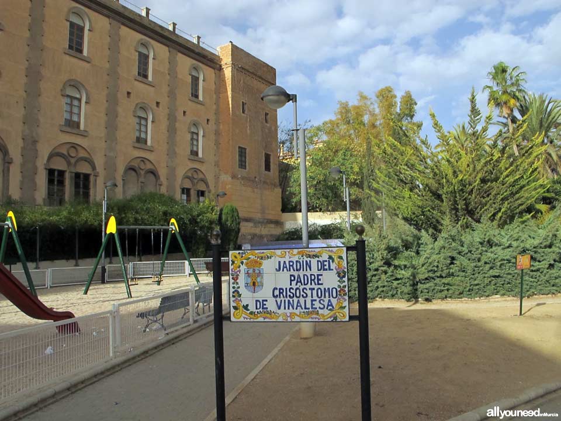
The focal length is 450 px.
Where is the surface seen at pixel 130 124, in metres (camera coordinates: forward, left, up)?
(29.25, 9.78, 5.56)

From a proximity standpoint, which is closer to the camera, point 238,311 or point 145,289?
point 238,311

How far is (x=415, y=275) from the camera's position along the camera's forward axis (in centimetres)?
1443

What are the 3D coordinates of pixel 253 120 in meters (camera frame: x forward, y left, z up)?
(40.69, 2.40, 8.11)

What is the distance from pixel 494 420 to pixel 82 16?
29614 mm

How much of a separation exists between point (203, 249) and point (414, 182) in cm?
1734

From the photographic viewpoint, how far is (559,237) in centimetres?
1511

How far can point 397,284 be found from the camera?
1450 cm

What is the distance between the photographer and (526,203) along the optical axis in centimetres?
1769

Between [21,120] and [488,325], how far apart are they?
23751 mm

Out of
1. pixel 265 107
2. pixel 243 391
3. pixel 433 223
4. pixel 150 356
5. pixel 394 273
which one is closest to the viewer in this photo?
pixel 243 391

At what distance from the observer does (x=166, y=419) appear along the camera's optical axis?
509 centimetres

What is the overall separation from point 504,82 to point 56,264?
31049 mm

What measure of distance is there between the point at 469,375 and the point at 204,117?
31924mm

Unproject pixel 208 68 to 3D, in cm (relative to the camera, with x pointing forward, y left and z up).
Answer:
(3644, 580, 1152)

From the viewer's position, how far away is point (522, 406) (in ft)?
17.7

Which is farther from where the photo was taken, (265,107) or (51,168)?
(265,107)

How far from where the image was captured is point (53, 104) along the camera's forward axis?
82.0 feet

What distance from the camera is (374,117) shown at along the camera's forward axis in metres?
46.7

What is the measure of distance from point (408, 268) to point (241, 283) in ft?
35.8

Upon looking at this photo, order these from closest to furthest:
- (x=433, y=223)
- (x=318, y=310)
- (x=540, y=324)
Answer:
(x=318, y=310) → (x=540, y=324) → (x=433, y=223)

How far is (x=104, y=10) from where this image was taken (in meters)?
28.0

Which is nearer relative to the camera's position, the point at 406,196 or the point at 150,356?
the point at 150,356
